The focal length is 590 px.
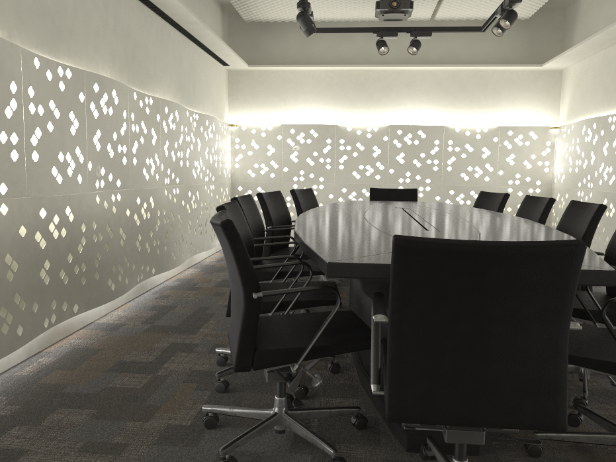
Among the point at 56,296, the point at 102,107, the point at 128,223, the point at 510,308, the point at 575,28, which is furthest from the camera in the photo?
the point at 575,28

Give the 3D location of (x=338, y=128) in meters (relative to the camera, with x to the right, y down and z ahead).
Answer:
(0.34, -1.14, 6.58)

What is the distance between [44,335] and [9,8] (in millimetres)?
1515

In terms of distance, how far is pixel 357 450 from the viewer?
74.2 inches

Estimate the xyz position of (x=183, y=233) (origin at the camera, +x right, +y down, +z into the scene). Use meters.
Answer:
(-1.05, 0.03, 4.96)

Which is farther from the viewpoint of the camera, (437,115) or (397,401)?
(437,115)

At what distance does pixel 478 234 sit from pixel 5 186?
201cm

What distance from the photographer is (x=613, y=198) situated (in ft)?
15.9

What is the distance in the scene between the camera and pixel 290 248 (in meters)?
3.90

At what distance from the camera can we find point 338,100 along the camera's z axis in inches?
263

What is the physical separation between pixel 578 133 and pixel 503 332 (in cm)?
502

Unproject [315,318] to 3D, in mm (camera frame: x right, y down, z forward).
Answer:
(25, 302, 2029)

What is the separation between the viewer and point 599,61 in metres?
5.44

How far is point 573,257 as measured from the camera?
4.15ft

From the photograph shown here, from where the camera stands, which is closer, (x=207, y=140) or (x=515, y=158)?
(x=207, y=140)

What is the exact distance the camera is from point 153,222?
13.8ft

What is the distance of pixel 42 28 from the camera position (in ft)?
9.26

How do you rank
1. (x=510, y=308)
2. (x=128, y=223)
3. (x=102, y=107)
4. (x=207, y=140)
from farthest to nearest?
(x=207, y=140) > (x=128, y=223) > (x=102, y=107) > (x=510, y=308)

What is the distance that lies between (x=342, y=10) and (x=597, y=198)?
303 cm

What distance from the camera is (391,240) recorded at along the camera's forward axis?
6.74 ft

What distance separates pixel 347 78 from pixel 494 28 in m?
2.57

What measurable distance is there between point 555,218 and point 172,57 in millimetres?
4255

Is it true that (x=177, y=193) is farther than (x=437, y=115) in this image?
No
